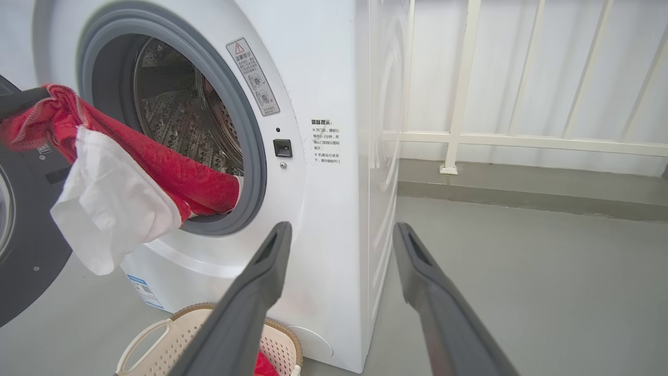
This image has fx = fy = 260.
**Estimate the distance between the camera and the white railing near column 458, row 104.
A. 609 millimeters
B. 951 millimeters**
B

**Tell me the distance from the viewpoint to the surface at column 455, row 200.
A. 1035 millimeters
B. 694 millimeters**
A

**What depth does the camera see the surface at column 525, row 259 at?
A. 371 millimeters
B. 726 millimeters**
B

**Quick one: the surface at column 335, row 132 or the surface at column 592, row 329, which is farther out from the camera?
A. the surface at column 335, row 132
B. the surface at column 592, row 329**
B

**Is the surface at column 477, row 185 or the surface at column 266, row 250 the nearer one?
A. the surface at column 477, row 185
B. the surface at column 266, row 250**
B

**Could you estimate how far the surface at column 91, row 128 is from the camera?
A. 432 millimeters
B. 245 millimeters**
B

